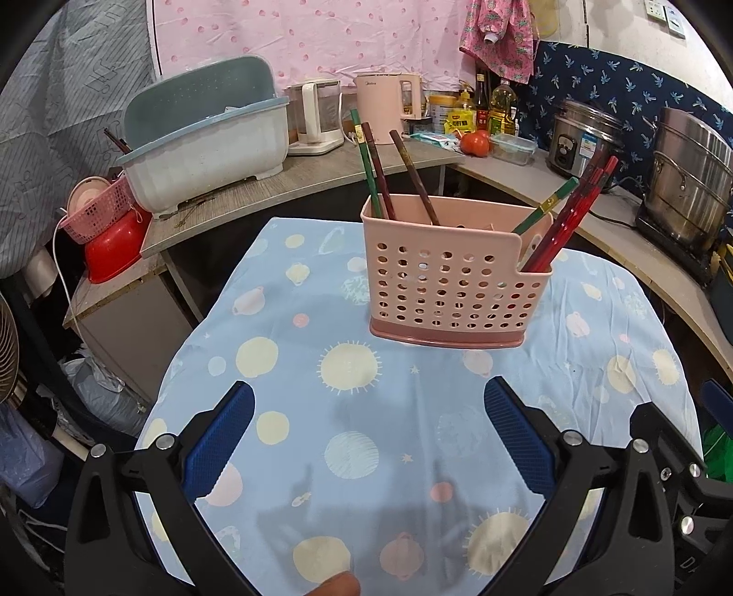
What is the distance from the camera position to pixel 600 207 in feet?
1.758

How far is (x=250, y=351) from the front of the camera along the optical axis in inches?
12.27

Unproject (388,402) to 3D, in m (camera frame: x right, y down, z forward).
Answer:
(0.021, 0.103, 0.264)

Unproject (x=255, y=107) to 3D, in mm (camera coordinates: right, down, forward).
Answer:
(-227, -388, 445)

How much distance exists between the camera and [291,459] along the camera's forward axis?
8.77 inches

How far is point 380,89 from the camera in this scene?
0.648 meters

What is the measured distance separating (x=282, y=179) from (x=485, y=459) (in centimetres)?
62.4

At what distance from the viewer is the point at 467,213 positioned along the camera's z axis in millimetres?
267

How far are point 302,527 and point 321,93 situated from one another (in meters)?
0.878

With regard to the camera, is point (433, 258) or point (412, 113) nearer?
point (433, 258)

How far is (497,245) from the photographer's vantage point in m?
0.215

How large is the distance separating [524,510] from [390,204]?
0.320 m

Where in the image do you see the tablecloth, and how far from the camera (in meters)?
[348, 459], 0.224 meters

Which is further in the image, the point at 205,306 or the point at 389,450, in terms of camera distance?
the point at 205,306

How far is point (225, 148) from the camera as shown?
0.479 metres

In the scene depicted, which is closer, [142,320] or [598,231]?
[598,231]

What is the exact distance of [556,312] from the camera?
32.2cm

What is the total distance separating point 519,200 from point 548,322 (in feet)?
1.313
